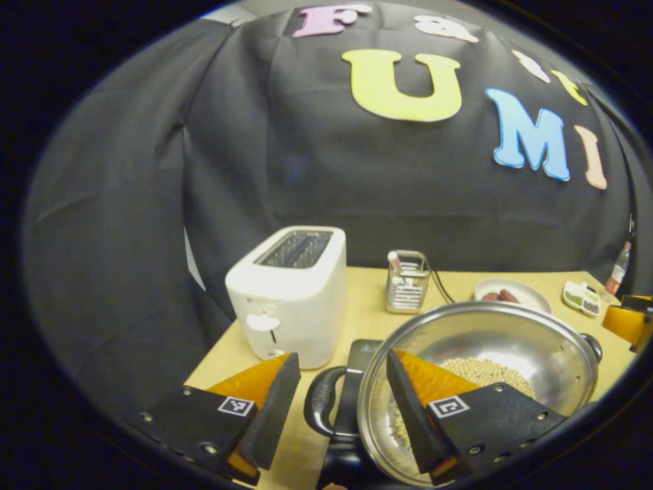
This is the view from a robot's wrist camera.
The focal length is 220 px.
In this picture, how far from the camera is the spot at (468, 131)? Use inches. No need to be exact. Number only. 16
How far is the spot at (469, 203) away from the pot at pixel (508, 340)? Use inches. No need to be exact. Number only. 18
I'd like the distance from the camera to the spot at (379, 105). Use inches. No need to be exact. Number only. 17
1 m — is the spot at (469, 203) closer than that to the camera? yes
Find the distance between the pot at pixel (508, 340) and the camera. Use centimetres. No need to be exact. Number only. 18
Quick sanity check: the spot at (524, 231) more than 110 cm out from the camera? no
